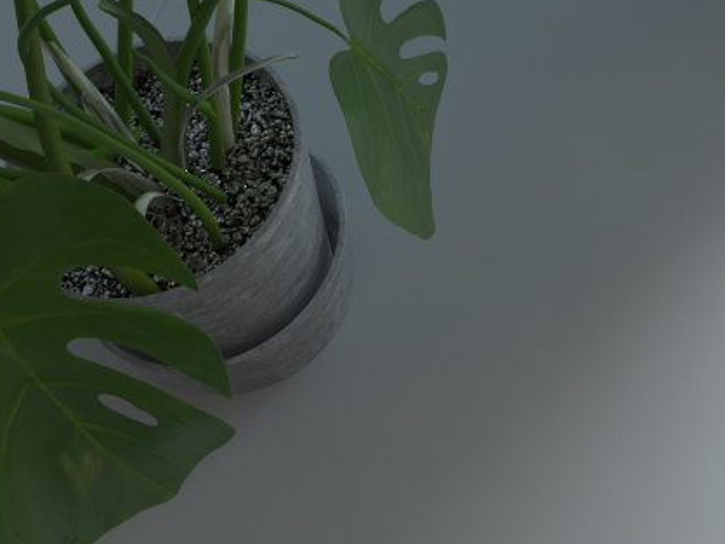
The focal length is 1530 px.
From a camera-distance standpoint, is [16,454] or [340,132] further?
[340,132]

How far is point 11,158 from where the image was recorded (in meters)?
1.37

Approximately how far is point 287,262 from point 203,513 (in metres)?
0.30

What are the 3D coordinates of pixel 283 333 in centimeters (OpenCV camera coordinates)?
(-8, 6, 160)

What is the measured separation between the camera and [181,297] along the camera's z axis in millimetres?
1462

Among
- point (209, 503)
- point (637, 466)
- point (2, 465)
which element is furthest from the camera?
point (209, 503)

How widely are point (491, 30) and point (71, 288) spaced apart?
62 cm

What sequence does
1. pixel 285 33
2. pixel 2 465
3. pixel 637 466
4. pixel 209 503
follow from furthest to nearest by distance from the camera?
1. pixel 285 33
2. pixel 209 503
3. pixel 637 466
4. pixel 2 465

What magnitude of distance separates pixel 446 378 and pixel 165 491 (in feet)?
2.36

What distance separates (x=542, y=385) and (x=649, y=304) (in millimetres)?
145

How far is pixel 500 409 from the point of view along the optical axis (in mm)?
1618

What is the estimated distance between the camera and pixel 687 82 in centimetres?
174

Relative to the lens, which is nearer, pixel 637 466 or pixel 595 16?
pixel 637 466

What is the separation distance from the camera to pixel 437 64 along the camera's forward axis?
1209 mm

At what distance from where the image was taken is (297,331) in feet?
5.29

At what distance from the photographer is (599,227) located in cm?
168

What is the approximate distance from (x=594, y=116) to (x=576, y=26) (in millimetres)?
132

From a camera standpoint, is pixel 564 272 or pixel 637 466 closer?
pixel 637 466

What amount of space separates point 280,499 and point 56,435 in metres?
0.76

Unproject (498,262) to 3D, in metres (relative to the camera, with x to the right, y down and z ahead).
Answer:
(0.15, -0.01, 1.70)

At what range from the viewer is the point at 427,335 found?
168 centimetres

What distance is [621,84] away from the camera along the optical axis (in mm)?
1761

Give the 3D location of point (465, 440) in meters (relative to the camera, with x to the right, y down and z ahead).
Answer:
(0.11, 0.18, 1.61)
